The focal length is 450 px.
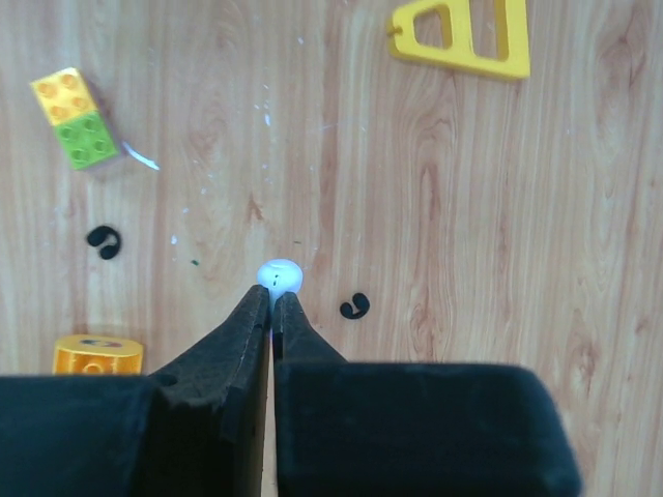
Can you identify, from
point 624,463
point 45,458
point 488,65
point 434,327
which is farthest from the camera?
point 624,463

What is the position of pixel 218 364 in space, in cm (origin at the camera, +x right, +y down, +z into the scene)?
(-2.2, 2.2, 8.3)

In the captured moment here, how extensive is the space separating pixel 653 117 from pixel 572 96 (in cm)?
9.6

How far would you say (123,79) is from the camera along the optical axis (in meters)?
0.329

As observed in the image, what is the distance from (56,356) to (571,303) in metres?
0.472

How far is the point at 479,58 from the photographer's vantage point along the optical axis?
1.283ft

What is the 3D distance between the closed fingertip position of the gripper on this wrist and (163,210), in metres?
0.237

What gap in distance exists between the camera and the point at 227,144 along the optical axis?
35.7cm

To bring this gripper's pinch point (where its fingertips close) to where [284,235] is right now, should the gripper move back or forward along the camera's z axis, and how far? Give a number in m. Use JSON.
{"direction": "forward", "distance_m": 0.231}

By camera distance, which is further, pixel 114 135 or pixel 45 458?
pixel 114 135

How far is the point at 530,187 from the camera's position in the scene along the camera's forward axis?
439mm

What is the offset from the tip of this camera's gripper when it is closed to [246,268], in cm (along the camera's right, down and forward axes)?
(-5.3, 0.0, 22.5)

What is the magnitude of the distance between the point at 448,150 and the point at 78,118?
0.996ft

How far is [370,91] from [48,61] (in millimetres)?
256

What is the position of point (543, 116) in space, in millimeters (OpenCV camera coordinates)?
(197, -124, 433)

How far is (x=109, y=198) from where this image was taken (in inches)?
13.25

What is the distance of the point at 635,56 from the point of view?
17.82 inches

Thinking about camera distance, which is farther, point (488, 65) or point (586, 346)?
point (586, 346)

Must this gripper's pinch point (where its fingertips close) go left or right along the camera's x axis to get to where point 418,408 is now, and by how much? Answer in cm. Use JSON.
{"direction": "right", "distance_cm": 2.6}

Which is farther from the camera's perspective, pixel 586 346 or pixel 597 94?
pixel 586 346

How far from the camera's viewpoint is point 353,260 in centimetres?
39.9

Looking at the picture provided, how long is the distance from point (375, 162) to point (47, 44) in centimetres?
27.5

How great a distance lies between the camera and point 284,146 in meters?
0.370

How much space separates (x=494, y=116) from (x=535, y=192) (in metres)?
0.083

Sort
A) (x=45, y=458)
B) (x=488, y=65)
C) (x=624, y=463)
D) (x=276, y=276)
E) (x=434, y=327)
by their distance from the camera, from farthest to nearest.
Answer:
(x=624, y=463) > (x=434, y=327) > (x=488, y=65) > (x=276, y=276) > (x=45, y=458)

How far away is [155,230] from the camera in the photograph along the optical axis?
34.9 cm

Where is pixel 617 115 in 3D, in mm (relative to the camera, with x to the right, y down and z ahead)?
(277, -130, 455)
